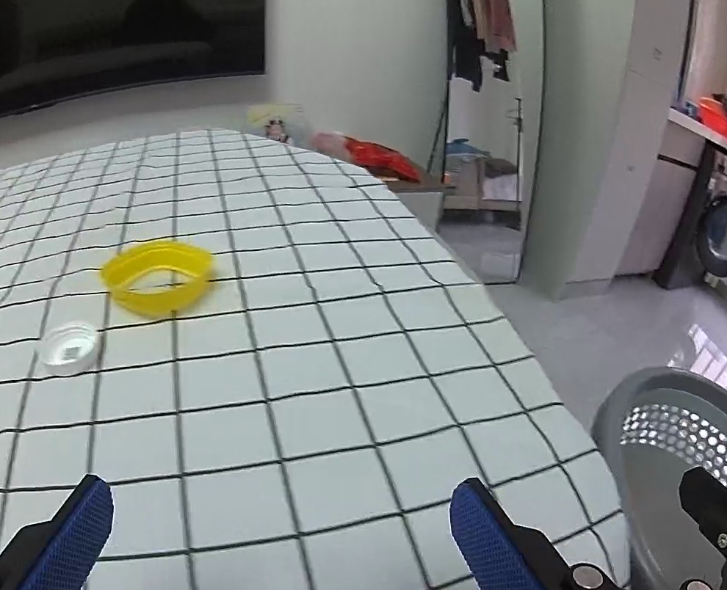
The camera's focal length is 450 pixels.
[INFO] the small white lid at pixel (71, 348) distance to camera: 0.23m
[INFO] deeper object, point (98, 143) vs the checked bed at pixel (283, 395): point (98, 143)
[INFO] dist the small white lid at pixel (71, 348) to the wall television at pixel (48, 21): 1.24m
[INFO] the basket at pixel (650, 403) camera range: 0.35m
[INFO] camera-nearest of point (66, 150) and the wall television at pixel (48, 21): the wall television at pixel (48, 21)
[INFO] the checked bed at pixel (283, 395) / point (179, 17) distance: 1.27m
[INFO] dist the basket at pixel (650, 403) to point (66, 150): 1.54m
